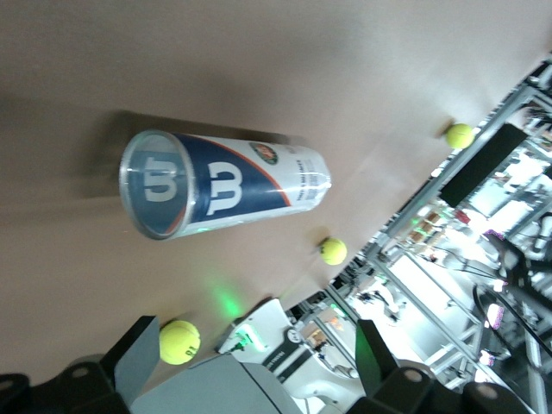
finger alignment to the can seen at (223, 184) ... left 2.8 cm; up 7.4 cm
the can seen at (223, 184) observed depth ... 23.4 cm
